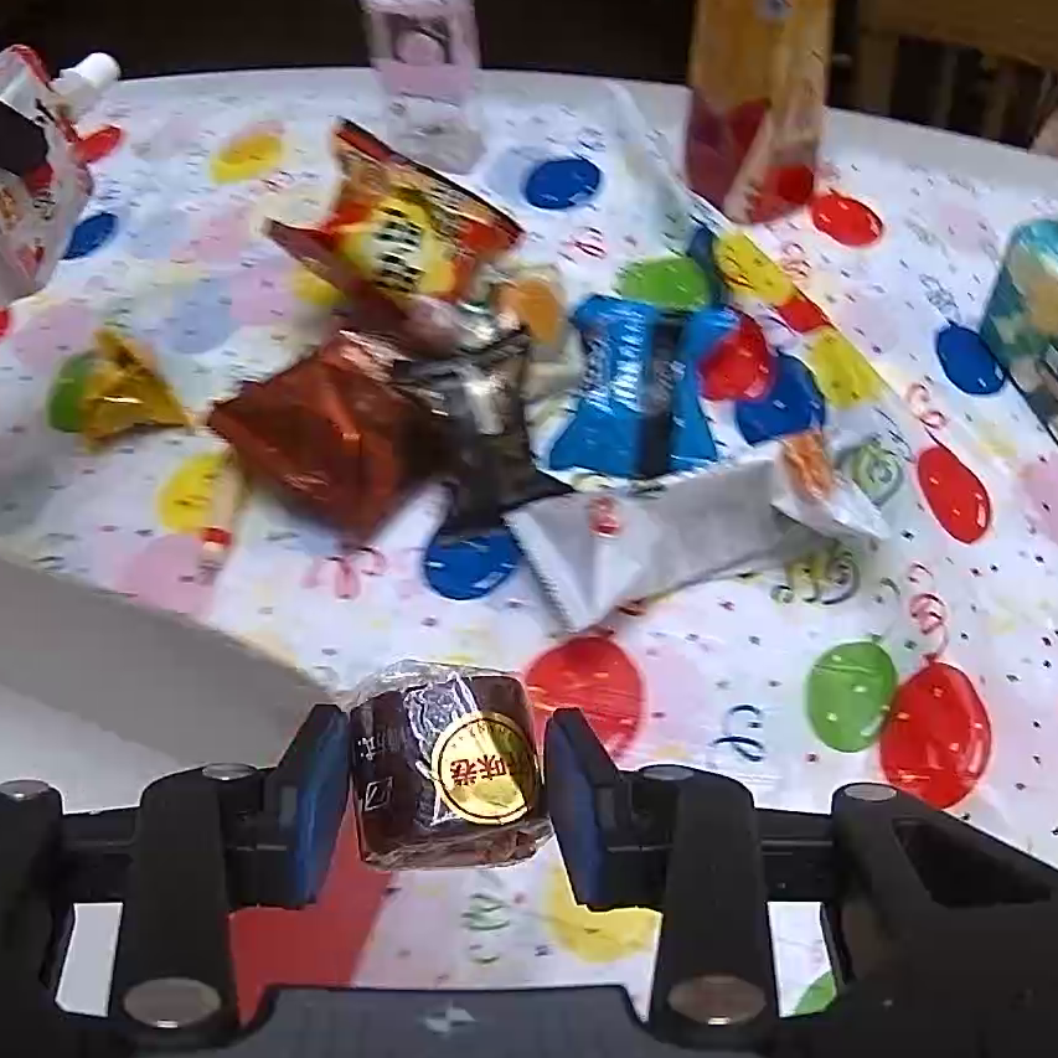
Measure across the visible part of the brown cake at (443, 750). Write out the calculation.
Physical span ≈ 3.2 cm
Edges: (434, 673), (457, 867)
Span in the image = sqrt((457 - 434)^2 + (867 - 673)^2) = 195 px
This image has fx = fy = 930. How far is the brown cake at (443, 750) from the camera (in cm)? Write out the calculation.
Distance from the camera = focal length * physical span / span in the image = 930 * 3.2 / 195 = 15.3 cm
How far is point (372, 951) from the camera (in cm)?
26.5
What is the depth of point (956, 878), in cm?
7.2
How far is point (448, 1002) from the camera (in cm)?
5.7
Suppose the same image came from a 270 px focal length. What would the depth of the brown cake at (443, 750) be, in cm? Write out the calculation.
Distance from the camera = focal length * physical span / span in the image = 270 * 3.2 / 195 = 4.4 cm
